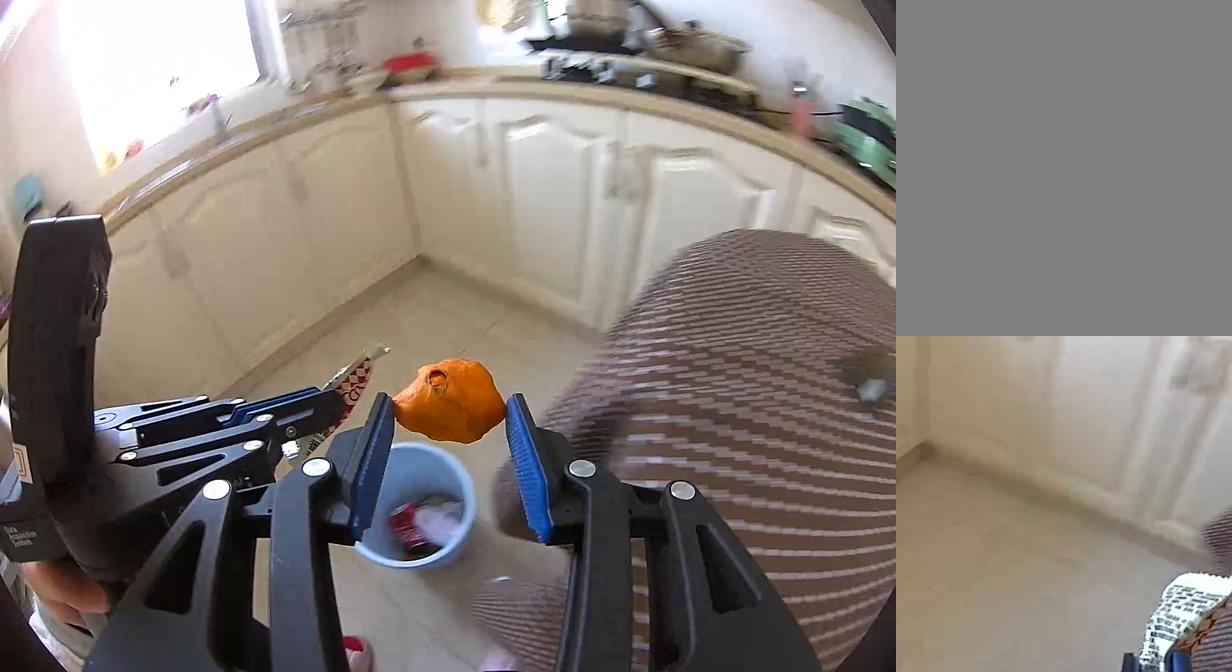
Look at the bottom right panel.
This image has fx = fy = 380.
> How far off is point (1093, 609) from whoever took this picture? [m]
The depth is 0.958 metres.
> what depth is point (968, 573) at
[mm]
That's 1002 millimetres.
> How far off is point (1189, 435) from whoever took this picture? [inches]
About 34.1 inches.
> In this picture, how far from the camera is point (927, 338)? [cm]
The depth is 106.9 centimetres.
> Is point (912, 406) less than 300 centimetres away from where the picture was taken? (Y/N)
Y
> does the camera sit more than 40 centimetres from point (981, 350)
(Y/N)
Y
